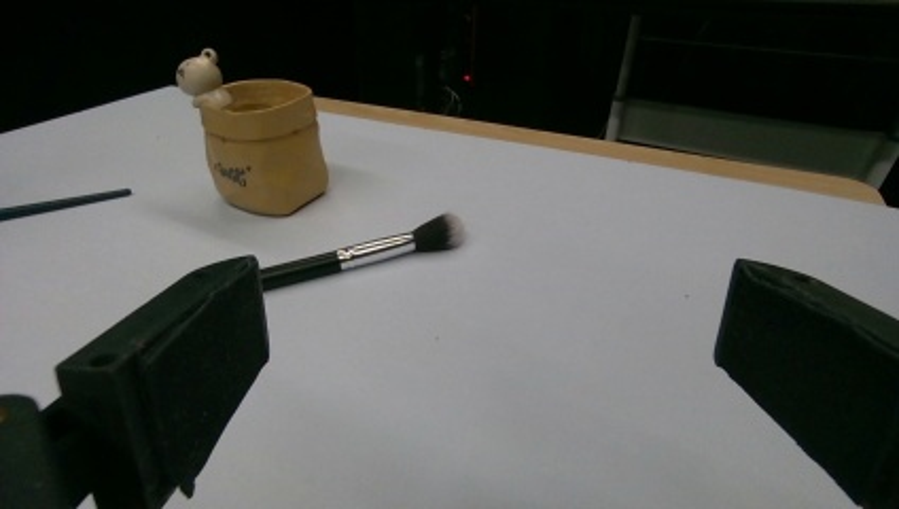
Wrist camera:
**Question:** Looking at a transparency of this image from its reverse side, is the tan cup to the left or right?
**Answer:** Right

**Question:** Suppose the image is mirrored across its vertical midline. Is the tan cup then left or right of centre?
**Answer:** Right

